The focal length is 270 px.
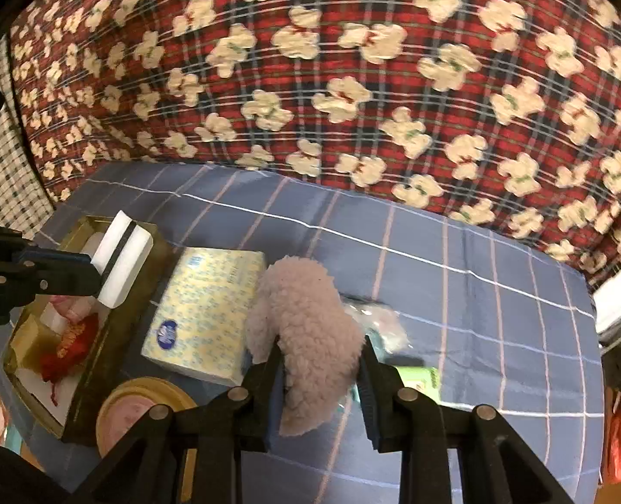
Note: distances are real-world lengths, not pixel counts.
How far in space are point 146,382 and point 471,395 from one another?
325mm

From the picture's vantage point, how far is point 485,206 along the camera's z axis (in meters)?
0.364

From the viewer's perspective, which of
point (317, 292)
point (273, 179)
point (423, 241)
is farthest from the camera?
point (273, 179)

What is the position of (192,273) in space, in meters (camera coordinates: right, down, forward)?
(-0.118, 0.020, 0.247)

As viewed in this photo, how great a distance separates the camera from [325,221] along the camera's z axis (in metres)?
0.379

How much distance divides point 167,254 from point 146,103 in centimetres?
30.4

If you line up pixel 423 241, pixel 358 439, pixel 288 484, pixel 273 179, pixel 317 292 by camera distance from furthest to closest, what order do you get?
pixel 273 179 → pixel 423 241 → pixel 358 439 → pixel 288 484 → pixel 317 292

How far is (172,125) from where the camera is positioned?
398 millimetres

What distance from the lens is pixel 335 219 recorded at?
382 mm

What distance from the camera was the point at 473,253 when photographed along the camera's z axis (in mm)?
352

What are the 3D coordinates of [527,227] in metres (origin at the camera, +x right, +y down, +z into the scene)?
(0.374, -0.053, 0.347)

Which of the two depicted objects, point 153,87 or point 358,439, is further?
point 153,87

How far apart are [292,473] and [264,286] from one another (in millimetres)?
181

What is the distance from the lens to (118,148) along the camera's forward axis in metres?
0.508

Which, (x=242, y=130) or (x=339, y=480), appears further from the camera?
(x=242, y=130)

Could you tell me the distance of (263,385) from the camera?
0.081 meters

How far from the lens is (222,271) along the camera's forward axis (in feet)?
0.816

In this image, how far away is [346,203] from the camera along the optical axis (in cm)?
40.8

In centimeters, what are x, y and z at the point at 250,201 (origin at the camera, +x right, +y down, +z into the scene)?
(-9.3, -8.0, 40.5)

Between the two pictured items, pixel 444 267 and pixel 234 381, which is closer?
pixel 234 381

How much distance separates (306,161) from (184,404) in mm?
380

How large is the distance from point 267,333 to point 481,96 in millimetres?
365

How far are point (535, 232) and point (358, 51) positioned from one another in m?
0.406
